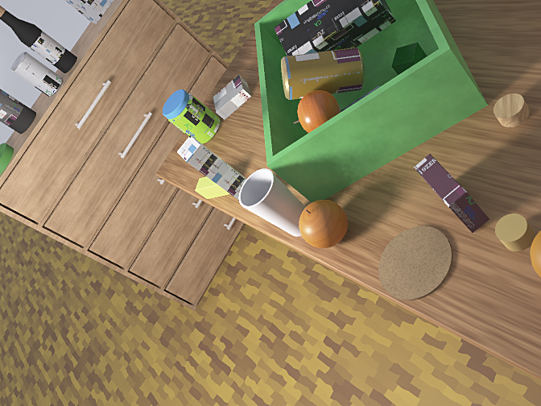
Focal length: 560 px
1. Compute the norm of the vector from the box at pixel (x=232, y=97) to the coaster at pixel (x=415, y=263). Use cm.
Just about 63.6 centimeters.
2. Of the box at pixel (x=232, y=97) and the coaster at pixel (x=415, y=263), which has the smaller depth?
The closer one is the coaster.
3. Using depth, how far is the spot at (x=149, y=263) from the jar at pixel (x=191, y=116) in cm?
Estimated: 79.2 centimeters.
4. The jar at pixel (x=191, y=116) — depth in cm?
The camera is 118.1 centimeters from the jar at pixel (x=191, y=116).
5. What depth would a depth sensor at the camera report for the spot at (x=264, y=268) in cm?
The camera is 186.5 centimeters from the spot at (x=264, y=268).
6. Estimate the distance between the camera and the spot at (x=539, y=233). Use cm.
Estimated at 57.3 centimeters.
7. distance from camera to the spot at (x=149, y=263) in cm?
Roughly 183.9 centimeters from the viewpoint.
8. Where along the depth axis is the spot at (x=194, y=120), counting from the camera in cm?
I'd say 118.8 centimeters.
